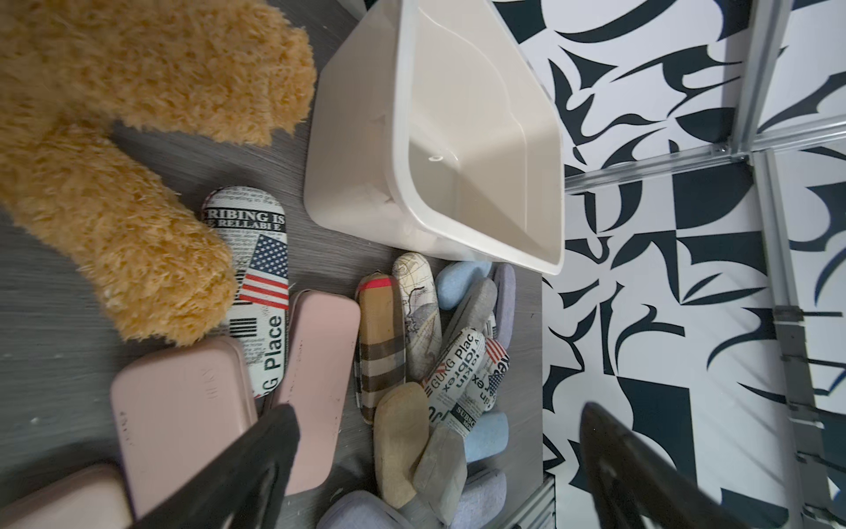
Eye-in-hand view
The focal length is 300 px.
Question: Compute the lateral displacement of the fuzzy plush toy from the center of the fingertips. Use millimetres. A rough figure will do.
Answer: Looks like 115 mm left.

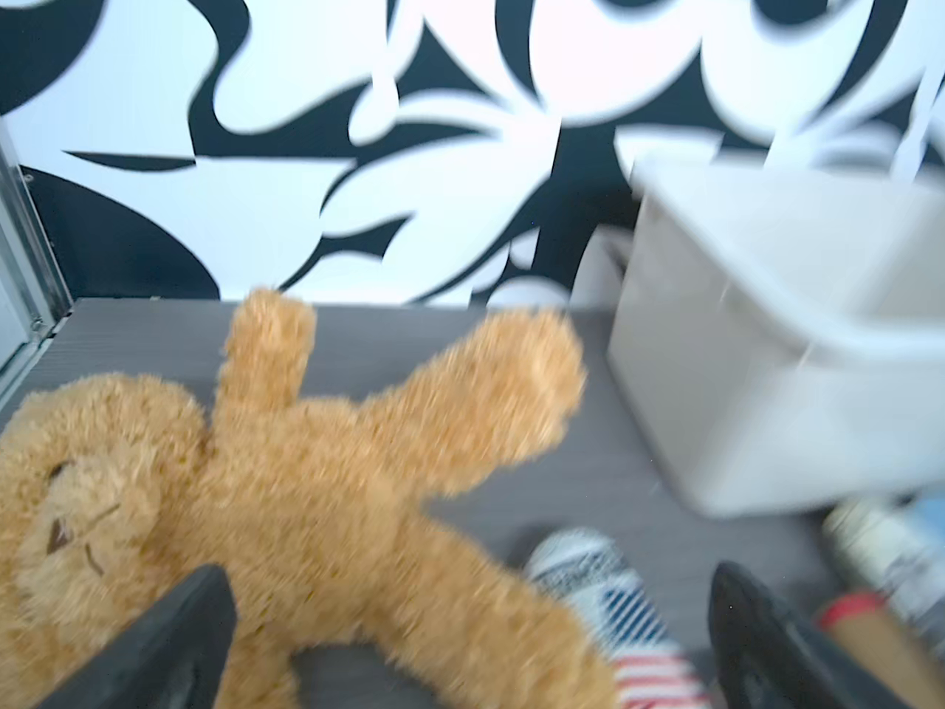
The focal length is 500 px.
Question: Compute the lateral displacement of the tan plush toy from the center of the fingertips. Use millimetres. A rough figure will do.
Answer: Looks like 141 mm left.

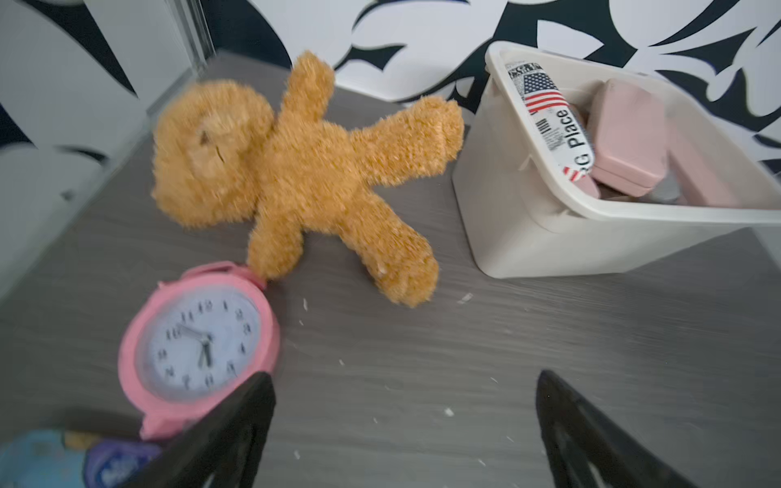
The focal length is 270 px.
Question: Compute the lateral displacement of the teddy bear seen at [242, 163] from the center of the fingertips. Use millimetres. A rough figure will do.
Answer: Looks like 141 mm left.

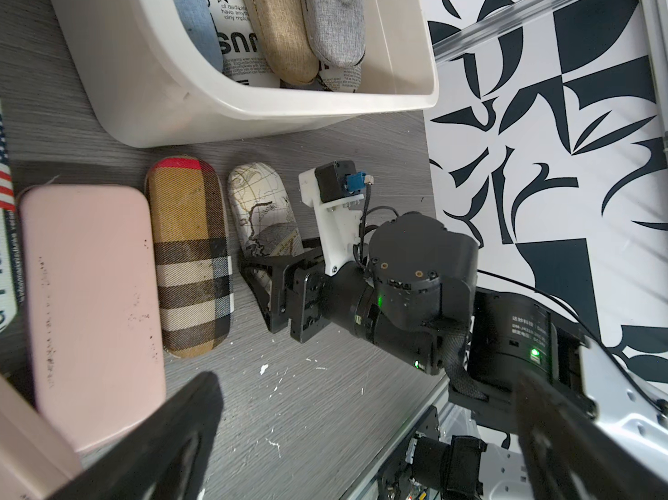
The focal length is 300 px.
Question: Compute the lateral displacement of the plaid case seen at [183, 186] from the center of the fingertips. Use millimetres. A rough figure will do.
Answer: Looks like 143 mm left.

